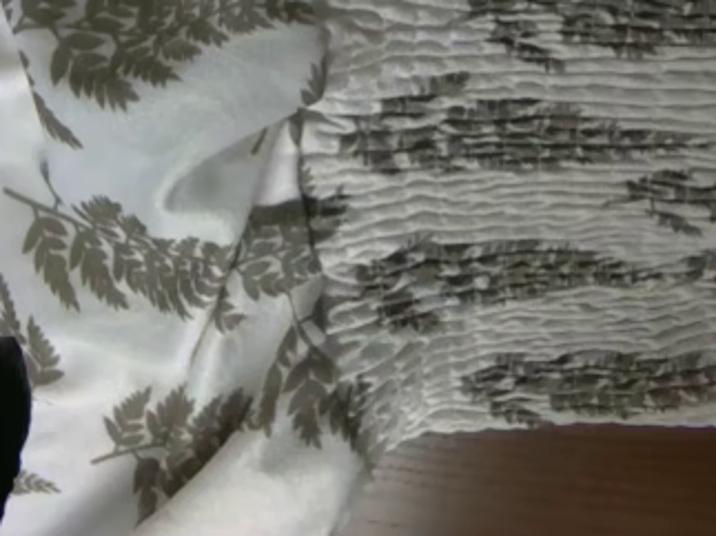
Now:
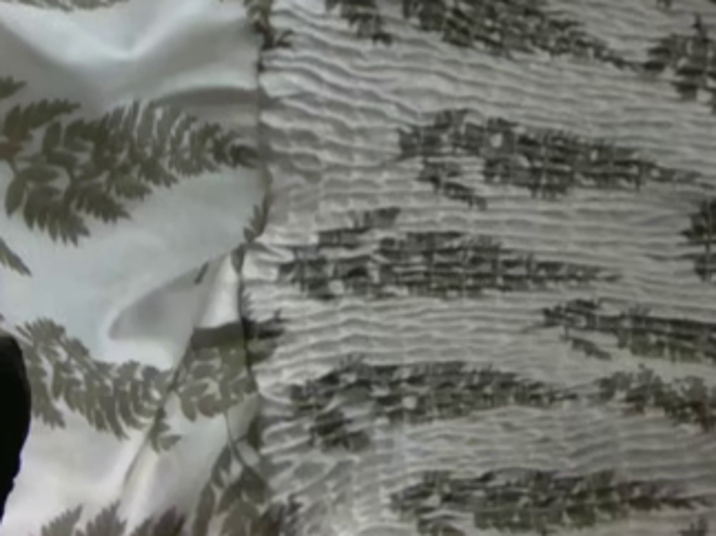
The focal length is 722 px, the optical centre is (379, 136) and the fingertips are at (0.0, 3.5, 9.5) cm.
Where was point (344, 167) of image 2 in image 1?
[408, 26]
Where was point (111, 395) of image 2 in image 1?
[172, 274]
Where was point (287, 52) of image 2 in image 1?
out of view
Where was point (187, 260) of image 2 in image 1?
[242, 125]
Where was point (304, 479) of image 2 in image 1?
[372, 360]
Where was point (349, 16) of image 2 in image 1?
out of view
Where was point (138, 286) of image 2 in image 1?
[192, 154]
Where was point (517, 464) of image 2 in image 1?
[596, 346]
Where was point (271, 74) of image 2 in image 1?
out of view
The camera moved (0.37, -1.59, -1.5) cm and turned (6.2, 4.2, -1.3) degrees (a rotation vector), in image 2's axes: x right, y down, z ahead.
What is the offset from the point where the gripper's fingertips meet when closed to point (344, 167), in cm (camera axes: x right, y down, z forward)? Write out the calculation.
In image 1: (408, 26)
Lens distortion: small
With the camera's turn undone = (408, 26) rotated by (-6.2, -4.2, 1.3) degrees = (357, 105)
Disparity in y = 105 - 167 = -62 px
Pixels from centre = 105 - 136 = -31 px
Depth = (focal length · move down - pixels from centre · move ahead) / disparity = (722 · (-1.59) - (-31) · (-1.5)) / (-62) = (-1147.98 - 46.5) / (-62) = -1194.48 / (-62) = 19.3 cm
Right of the camera = (x - centre x) · depth / focal length = (344 - 379) · 19.3 / 722 = -0.9 cm
Down from the camera = (y - centre y) · depth / focal length = (167 - 136) · 19.3 / 722 = 0.8 cm
From the fingertips = (right, down, depth) - fingertips = (-0.9, 0.8, 19.3) - (0.0, 3.5, 9.5) = (-0.9, -2.7, 9.8) cm
Between the fingers? no
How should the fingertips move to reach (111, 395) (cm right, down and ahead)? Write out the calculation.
In image 1: (172, 274)
Lens distortion: small
With the camera's turn undone = (172, 274) rotated by (-6.2, -4.2, 1.3) degrees = (103, 356)
Disparity in y = 356 - 395 = -39 px
Pixels from centre = 356 - 136 = 220 px
Depth = (focal length · move down - pixels from centre · move ahead) / disparity = (722 · (-1.59) - 220 · (-1.5)) / (-39) = (-1147.98 - (-330)) / (-39) = -817.98 / (-39) = 21.0 cm
Right of the camera = (x - centre x) · depth / focal length = (111 - 379) · 21.0 / 722 = -7.8 cm
Down from the camera = (y - centre y) · depth / focal length = (395 - 136) · 21.0 / 722 = 7.5 cm
From the fingertips = (right, down, depth) - fingertips = (-7.8, 7.5, 21.0) - (0.0, 3.5, 9.5) = (-7.8, 4.0, 11.5) cm
Between the fingers? no
